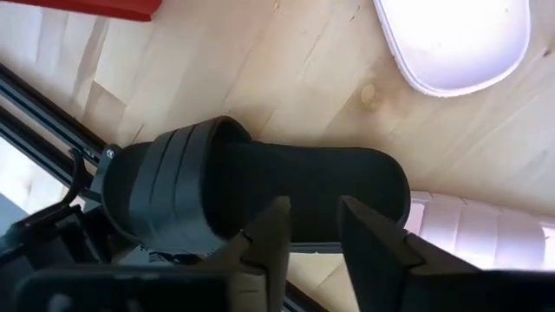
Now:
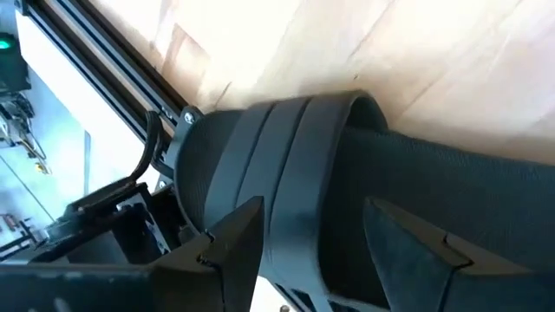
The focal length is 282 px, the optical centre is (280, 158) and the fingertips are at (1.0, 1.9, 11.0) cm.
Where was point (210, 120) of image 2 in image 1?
[127, 153]
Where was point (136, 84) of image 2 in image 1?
[58, 133]
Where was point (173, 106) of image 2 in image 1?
[95, 146]
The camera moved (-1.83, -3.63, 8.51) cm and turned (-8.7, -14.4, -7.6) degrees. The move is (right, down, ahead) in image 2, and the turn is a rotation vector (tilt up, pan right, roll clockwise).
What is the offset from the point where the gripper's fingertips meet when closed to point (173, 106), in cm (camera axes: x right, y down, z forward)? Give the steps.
In image 1: (95, 146)
Lens distortion: small
Without the rotation = (95, 146) rotated by (8.7, 14.4, 7.6) degrees = (186, 89)
Parallax in y = 89 - 106 = -17 px
Pixels from centre = 89 - 158 = -69 px
Depth = (focal length * move down - pixels from centre * move ahead) / parallax = (282 * (-3.63) - (-69) * 8.51) / (-17) = (-1023.66 - (-587.19)) / (-17) = -436.47 / (-17) = 25.7 cm
Right of the camera = (x - centre x) * depth / focal length = (173 - 280) * 25.7 / 282 = -9.8 cm
Down from the camera = (y - centre y) * depth / focal length = (106 - 158) * 25.7 / 282 = -4.7 cm
From the fingertips = (right, down, depth) - fingertips = (-9.8, -4.7, 25.7) - (1.0, 1.9, 11.0) = (-10.8, -6.6, 14.7) cm
Between the fingers? no
